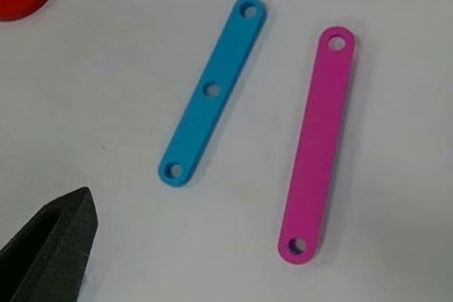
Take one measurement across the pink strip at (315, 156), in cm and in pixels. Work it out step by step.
Real size ≈ 13.3 cm
Endpoints: (295, 263), (340, 27)
Apparent size = √((340 - 295)² + (263 - 27)²) = 240 px
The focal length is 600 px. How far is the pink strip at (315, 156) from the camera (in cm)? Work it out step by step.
Distance from the camera = focal length · real size / apparent size = 600 · 13.3 / 240 = 33.2 cm
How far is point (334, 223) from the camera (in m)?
0.325
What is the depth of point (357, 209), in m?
0.325
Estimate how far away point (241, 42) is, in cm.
34.3
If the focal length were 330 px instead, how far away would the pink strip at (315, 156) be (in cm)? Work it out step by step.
Distance from the camera = focal length · real size / apparent size = 330 · 13.3 / 240 = 18.3 cm
